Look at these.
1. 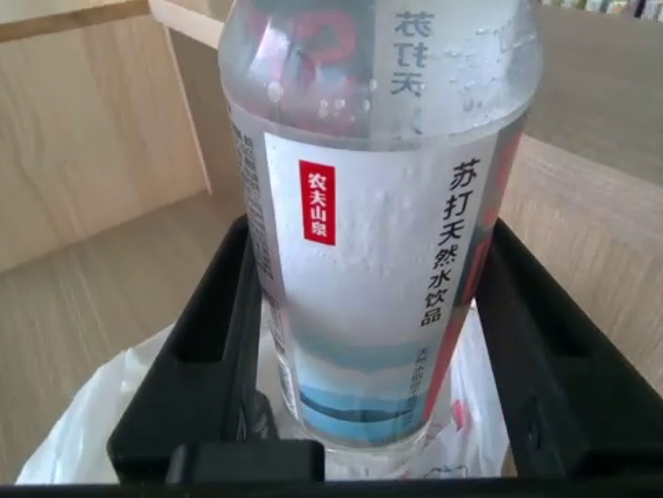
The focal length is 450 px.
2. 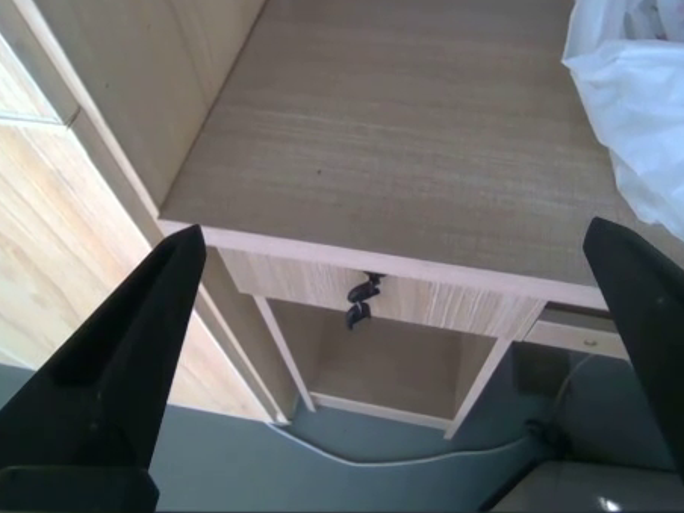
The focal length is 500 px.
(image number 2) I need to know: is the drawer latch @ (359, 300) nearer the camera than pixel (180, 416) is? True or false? true
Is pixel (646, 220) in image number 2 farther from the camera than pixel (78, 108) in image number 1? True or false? false
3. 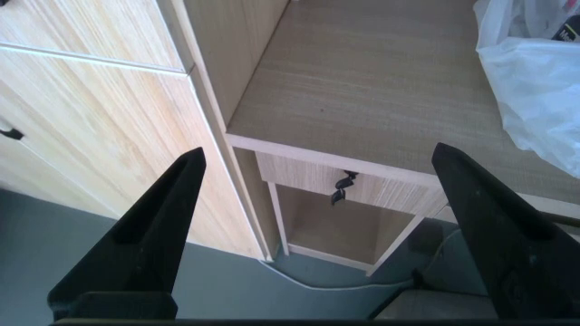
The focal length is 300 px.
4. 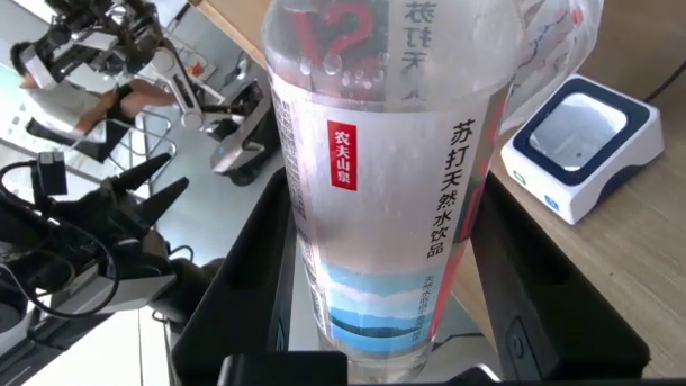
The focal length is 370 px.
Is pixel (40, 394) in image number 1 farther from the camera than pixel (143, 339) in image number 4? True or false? false
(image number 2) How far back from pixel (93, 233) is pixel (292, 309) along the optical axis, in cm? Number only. 29.1
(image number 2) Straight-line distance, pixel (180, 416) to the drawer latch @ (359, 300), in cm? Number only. 75.8
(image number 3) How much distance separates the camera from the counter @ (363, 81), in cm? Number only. 44.7
